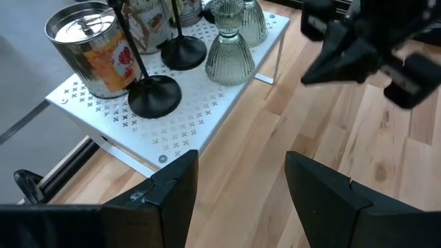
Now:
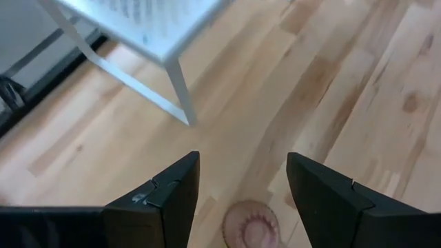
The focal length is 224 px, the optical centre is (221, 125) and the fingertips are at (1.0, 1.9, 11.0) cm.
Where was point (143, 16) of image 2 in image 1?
[160, 136]
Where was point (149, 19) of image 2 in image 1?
[165, 139]
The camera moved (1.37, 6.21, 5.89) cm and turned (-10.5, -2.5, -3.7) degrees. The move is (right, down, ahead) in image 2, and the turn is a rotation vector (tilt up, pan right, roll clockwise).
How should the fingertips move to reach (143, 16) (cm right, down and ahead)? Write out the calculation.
Same point in image 1: (160, 136)
Lens distortion: small
Without the rotation = (160, 136) rotated by (10.5, 2.5, 3.7) degrees = (171, 91)
Shift in y = 91 - 16 = 75 px
Pixels from centre = 91 - 125 = -34 px
Depth = (focal length · move down - pixels from centre · move ahead) / shift = (224 · 6.21 - (-34) · 5.89) / 75 = (1391.04 - (-200.26)) / 75 = 1591.3 / 75 = 21.2 cm
Right of the camera ≈ -7.5 cm
Down from the camera ≈ -10.5 cm
Offset = (right, down, depth) - fingertips = (-7.5, -10.5, 21.2) - (1.0, 1.9, 11.0) = (-8.5, -12.4, 10.2) cm
Between the fingers? no
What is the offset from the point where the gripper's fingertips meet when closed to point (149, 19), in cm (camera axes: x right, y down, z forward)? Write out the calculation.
Same point in image 1: (165, 139)
Lens distortion: small
Without the rotation = (165, 139) rotated by (10.5, 2.5, 3.7) degrees = (176, 95)
Shift in y = 95 - 19 = 76 px
Pixels from centre = 95 - 125 = -30 px
Depth = (focal length · move down - pixels from centre · move ahead) / shift = (224 · 6.21 - (-30) · 5.89) / 76 = (1391.04 - (-176.7)) / 76 = 1567.74 / 76 = 20.6 cm
Right of the camera = (x - centre x) · depth / focal length = (149 - 221) · 20.6 / 224 = -6.6 cm
Down from the camera = (y - centre y) · depth / focal length = (19 - 125) · 20.6 / 224 = -9.7 cm
Offset = (right, down, depth) - fingertips = (-6.6, -9.7, 20.6) - (1.0, 1.9, 11.0) = (-7.6, -11.6, 9.6) cm
Between the fingers? no
